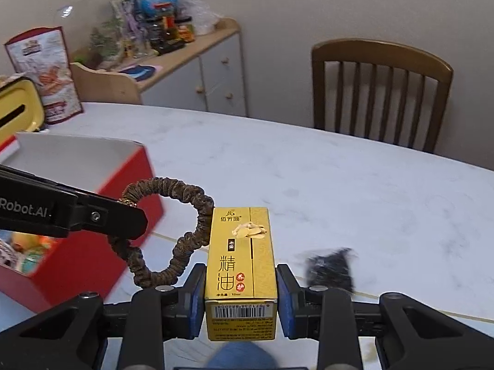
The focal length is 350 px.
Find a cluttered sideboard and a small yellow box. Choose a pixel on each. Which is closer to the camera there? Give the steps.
Cluttered sideboard: pixel (193, 66), depth ≈ 94.5 cm
Small yellow box: pixel (241, 265), depth ≈ 13.7 cm
Depths: 13.7 < 94.5
Answer: small yellow box
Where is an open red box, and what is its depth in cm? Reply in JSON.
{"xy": [98, 257], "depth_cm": 33.3}
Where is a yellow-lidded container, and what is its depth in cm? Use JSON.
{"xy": [1, 117], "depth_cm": 58.7}
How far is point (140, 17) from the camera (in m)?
1.08
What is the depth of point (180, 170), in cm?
52.9
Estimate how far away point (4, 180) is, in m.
0.10
